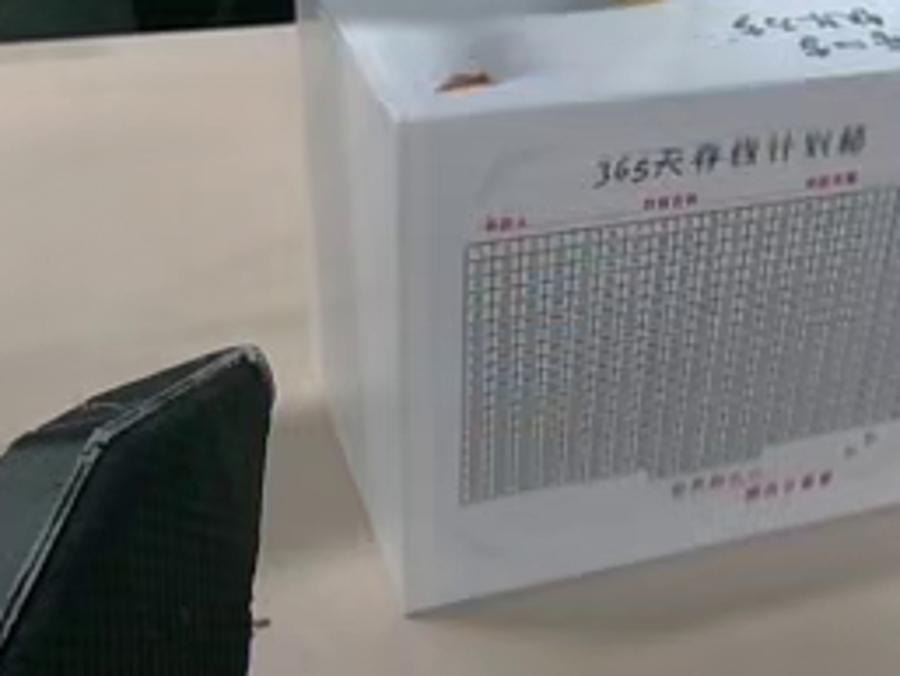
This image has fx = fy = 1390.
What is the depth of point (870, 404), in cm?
38.8
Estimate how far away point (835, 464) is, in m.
0.40
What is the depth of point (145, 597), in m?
0.08
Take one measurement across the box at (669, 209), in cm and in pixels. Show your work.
Physical span ~ 15.0 cm
Edges: (656, 4), (691, 543)
Apparent span = sqrt((691 - 656)**2 + (543 - 4)**2) = 540 px
